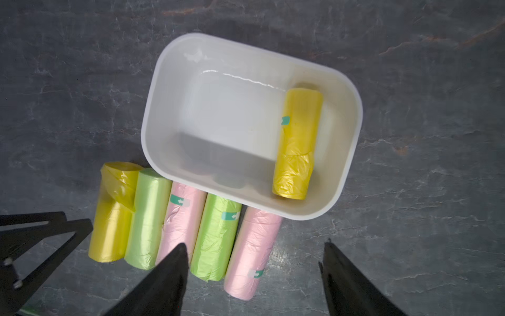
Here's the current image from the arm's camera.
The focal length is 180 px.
If this image were projected onto a see-through screen, is the box at (175, 68) on the left or right for viewers behind the screen?
right
Suppose the yellow roll at (297, 153) was the goal and the gripper had been traveling to the left as the camera sees it. Has it overshot or stopped short?
overshot
From the camera's view, to catch the mid pink roll at (177, 232) before it topples sideways into the yellow roll at (297, 153), put the support on its right or left side?
right
Would a small pan to the left move the box at (175, 68) closer to the edge of the picture?
no
